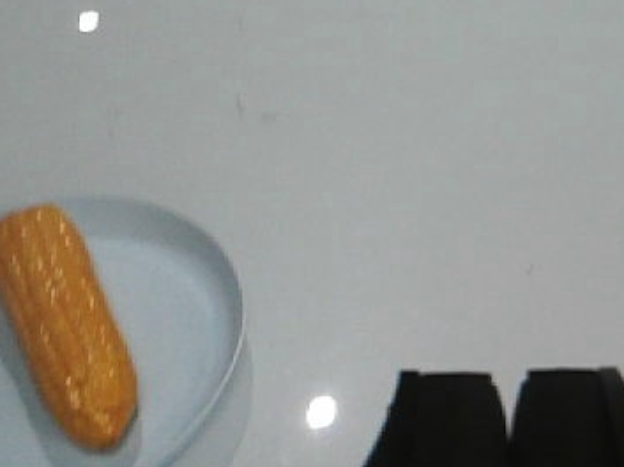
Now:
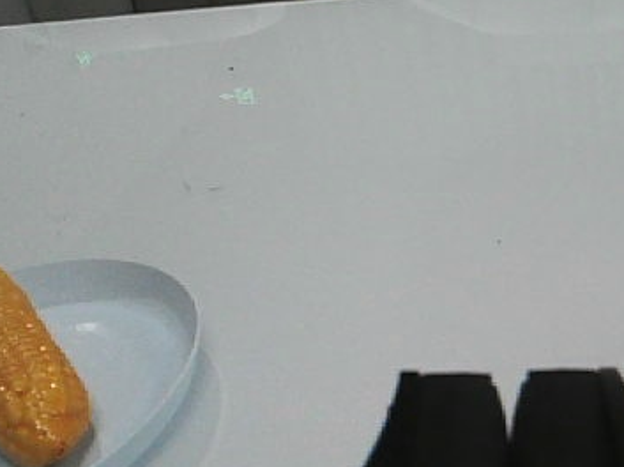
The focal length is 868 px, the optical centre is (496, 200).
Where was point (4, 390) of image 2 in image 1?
[66, 376]
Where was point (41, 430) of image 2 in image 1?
[97, 423]
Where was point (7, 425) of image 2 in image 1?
[66, 411]
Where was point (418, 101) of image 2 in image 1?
[478, 50]
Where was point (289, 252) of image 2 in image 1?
[332, 225]
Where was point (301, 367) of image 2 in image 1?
[333, 376]
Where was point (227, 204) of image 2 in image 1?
[276, 143]
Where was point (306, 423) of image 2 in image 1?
[332, 444]
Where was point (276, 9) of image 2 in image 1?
out of view
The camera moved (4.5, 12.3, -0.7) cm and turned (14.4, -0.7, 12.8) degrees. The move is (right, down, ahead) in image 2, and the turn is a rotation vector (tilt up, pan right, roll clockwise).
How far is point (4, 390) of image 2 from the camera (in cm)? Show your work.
Match in image 1: (66, 376)
Lens distortion: small
With the camera's turn undone = (66, 376) rotated by (-14.4, 0.7, -12.8) degrees = (115, 721)
Disparity in y = 721 - 390 = 331 px
Pixels from centre = 721 - 200 = 521 px
Depth = (focal length * move down - pixels from centre * move ahead) / disparity = (868 * 12.3 - 521 * (-0.7)) / 331 = (10676.4 - (-364.7)) / 331 = 11041.1 / 331 = 33.4 cm
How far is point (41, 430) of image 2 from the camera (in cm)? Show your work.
Match in image 1: (97, 423)
Lens distortion: small
With the camera's turn undone = (97, 423) rotated by (-14.4, 0.7, -12.8) degrees = (155, 770)
Disparity in y = 770 - 430 = 340 px
Pixels from centre = 770 - 200 = 570 px
Depth = (focal length * move down - pixels from centre * move ahead) / disparity = (868 * 12.3 - 570 * (-0.7)) / 340 = (10676.4 - (-399)) / 340 = 11075.4 / 340 = 32.6 cm
